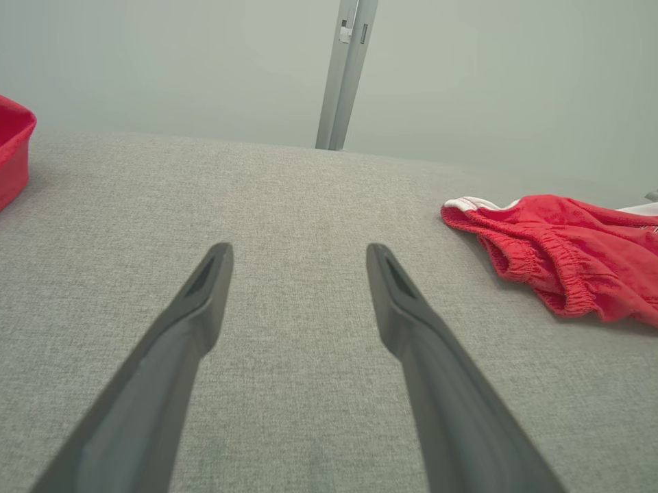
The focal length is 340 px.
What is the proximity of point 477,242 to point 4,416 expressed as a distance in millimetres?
334

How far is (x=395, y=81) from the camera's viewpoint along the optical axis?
26.75 inches

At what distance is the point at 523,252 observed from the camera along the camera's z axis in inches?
10.14

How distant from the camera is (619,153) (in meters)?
0.860

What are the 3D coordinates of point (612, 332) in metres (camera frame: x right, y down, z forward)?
(0.199, 0.061, 0.252)

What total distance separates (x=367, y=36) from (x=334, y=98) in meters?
0.124

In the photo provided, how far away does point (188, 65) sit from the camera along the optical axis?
578mm

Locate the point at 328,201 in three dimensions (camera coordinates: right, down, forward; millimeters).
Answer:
(-1, -41, 307)

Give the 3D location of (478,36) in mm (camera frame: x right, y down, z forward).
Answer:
(286, -402, 649)

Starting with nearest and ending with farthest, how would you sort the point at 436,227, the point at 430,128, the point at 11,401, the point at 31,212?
the point at 11,401 < the point at 31,212 < the point at 436,227 < the point at 430,128

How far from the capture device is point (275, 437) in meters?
0.154

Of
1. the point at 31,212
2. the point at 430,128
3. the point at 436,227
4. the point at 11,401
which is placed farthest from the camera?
the point at 430,128

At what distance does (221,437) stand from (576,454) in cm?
18.0

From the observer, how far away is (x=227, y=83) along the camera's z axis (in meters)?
0.618

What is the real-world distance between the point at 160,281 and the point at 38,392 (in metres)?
0.082

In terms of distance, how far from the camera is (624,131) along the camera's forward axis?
2.708ft

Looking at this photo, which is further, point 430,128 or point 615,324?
point 430,128

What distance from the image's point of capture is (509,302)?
0.254 metres

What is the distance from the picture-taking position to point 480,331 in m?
0.227

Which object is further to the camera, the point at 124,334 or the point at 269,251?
the point at 269,251

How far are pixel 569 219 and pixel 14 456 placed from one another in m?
0.389

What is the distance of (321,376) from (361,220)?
14.8 centimetres

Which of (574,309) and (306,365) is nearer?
(306,365)
